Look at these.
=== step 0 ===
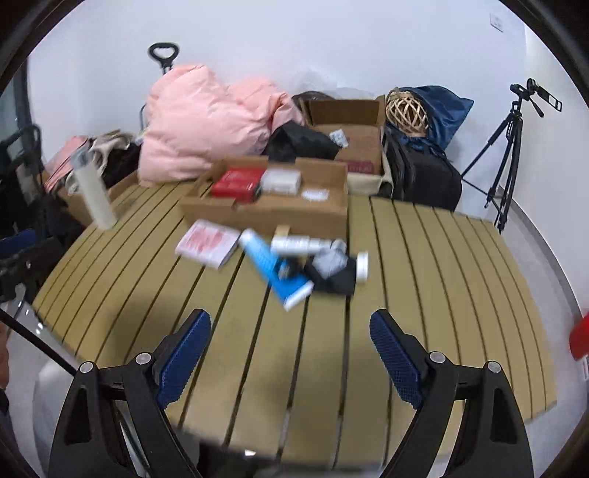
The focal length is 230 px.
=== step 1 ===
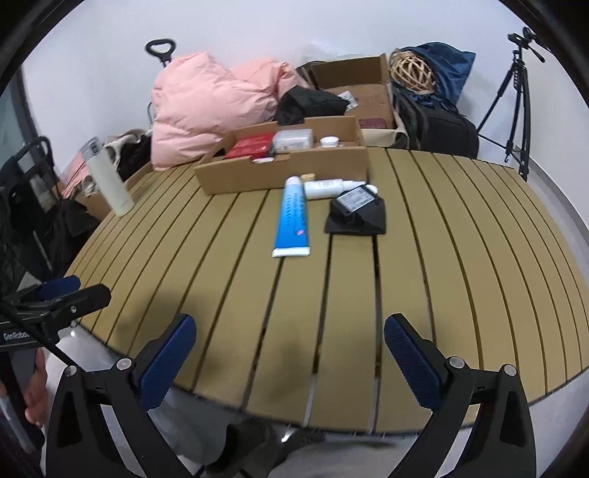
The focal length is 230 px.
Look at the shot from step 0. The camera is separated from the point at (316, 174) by 0.501 meters.
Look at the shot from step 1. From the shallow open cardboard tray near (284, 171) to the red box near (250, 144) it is 0.175 meters.
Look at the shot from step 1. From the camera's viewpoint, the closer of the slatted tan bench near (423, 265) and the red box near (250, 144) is the slatted tan bench.
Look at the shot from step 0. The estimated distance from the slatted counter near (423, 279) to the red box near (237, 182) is 0.414 meters.
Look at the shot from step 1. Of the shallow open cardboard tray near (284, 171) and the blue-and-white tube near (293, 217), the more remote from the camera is the shallow open cardboard tray.
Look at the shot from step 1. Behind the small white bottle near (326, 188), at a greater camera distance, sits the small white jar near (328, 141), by 0.126 meters.
